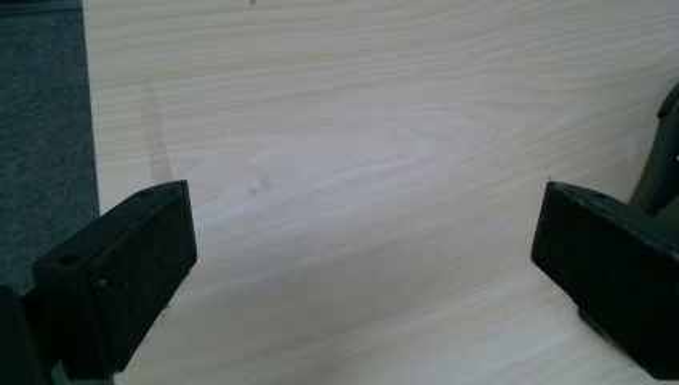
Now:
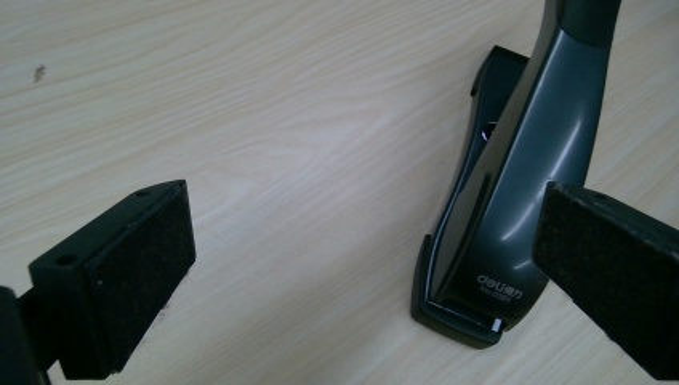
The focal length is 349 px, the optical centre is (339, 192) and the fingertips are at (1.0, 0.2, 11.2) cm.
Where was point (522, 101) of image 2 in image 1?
out of view
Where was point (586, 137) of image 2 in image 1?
out of view
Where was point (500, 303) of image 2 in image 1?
out of view
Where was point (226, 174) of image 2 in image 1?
[413, 130]
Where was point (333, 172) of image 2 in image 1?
[514, 155]
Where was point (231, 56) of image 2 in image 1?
[424, 22]
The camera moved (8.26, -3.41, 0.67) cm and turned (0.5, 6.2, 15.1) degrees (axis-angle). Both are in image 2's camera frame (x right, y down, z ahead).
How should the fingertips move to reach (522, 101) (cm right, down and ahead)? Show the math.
In image 1: out of view, so can't triangulate
Estimated depth ≈ 17.3 cm
Right of the camera = (x - centre x) × depth / focal length = (522 - 339) × 17.3 / 349 = 9.1 cm
Down from the camera = (y - centre y) × depth / focal length = (101 - 192) × 17.3 / 349 = -4.5 cm
From the fingertips = (right, down, depth) - fingertips = (9.1, -4.5, 17.3) - (1.0, 0.2, 11.2) = (8.1, -4.7, 6.1) cm
Between the fingers? no
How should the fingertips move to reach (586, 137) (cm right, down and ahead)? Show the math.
In image 1: out of view, so can't triangulate
Estimated depth ≈ 16.4 cm
Right of the camera ≈ 11.8 cm
Down from the camera ≈ -2.6 cm
From the fingertips = (right, down, depth) - fingertips = (11.8, -2.6, 16.4) - (1.0, 0.2, 11.2) = (10.8, -2.8, 5.2) cm
Between the fingers? no
